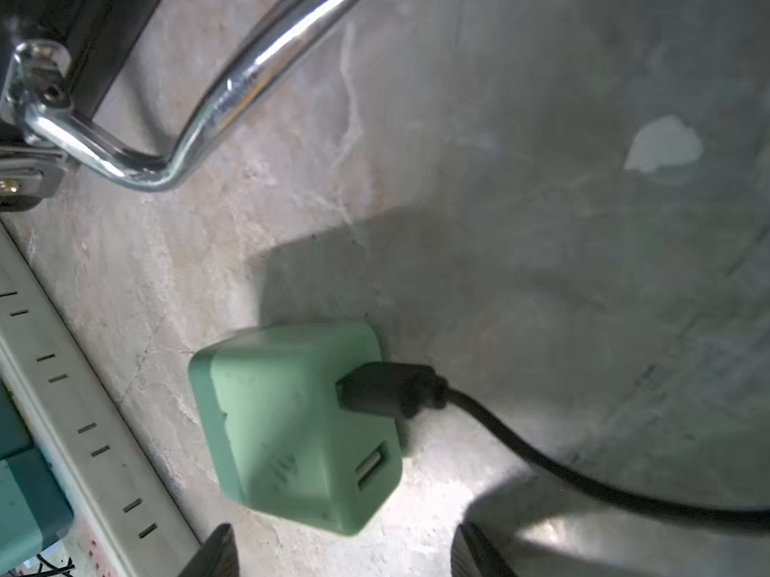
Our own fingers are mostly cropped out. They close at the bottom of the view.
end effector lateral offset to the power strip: 9.2 centimeters left.
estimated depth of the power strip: 16.9 centimeters.
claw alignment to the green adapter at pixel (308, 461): 0.7 centimeters left, 2.6 centimeters up.
